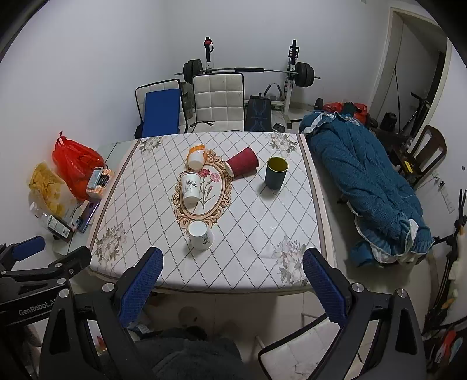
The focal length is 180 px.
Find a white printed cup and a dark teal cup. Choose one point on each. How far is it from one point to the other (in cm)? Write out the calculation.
White printed cup: pixel (190, 188), depth ≈ 60.6 cm
Dark teal cup: pixel (276, 172), depth ≈ 58.0 cm
Difference across the image ≈ 29.4 cm
Depth difference = 60.6 − 58.0 = 2.6 cm
Total distance = √(difference across the image² + depth difference²) = √(29.4² + 2.6²) = 29.5 cm
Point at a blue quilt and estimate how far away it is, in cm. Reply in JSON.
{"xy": [365, 181], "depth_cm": 108.4}
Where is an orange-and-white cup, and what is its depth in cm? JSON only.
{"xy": [196, 156], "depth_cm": 68.7}
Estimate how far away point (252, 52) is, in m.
1.74
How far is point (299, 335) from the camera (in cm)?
59.4
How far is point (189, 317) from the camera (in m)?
0.99
